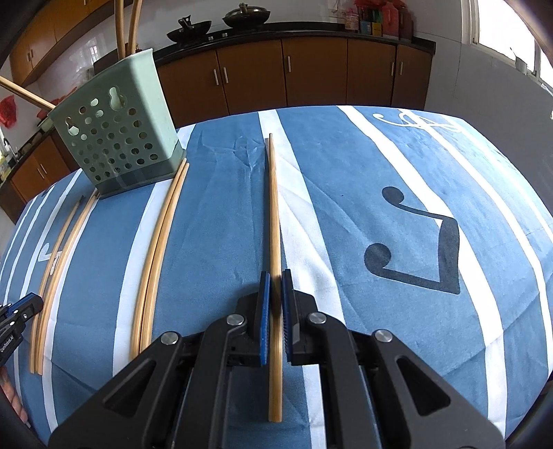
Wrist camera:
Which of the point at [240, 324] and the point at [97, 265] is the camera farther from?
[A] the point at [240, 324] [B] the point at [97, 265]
B
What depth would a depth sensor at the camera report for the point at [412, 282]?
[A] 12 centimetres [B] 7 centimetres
A
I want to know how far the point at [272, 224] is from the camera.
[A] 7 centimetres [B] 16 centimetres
B
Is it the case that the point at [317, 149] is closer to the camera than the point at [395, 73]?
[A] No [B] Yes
B
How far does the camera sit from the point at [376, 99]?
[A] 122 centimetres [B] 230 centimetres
A
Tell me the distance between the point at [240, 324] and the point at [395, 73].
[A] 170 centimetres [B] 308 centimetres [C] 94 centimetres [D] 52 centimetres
A
